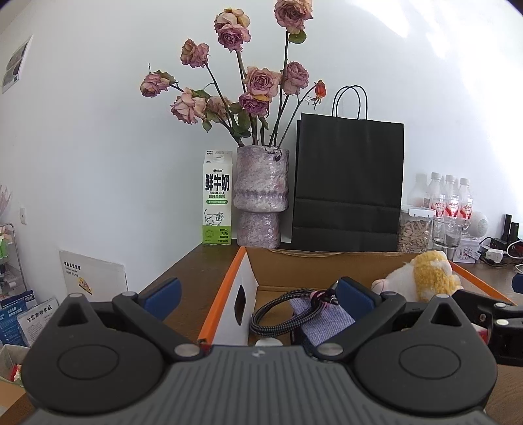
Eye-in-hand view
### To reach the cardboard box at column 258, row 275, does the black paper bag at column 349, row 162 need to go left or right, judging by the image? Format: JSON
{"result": "left"}

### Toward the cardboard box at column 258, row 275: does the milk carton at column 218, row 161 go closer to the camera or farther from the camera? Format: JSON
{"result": "closer"}

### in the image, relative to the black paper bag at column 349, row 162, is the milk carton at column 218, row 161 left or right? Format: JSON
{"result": "left"}

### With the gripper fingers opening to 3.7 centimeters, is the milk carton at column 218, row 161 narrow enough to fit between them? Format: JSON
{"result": false}

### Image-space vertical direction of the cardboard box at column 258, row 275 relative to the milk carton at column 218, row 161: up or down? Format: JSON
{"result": "down"}

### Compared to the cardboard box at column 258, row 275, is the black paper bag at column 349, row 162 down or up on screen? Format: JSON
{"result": "up"}

